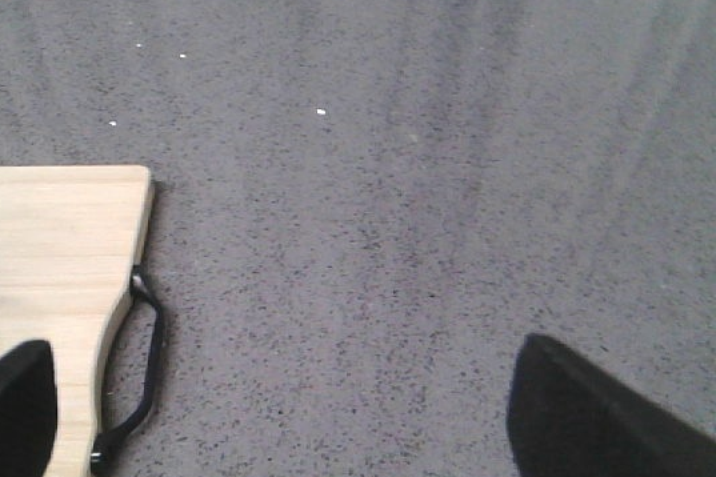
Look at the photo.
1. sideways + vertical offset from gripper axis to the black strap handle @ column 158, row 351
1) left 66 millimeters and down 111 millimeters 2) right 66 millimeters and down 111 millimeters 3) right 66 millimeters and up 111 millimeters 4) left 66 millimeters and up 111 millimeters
1
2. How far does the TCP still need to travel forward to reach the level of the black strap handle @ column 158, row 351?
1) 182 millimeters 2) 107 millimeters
1
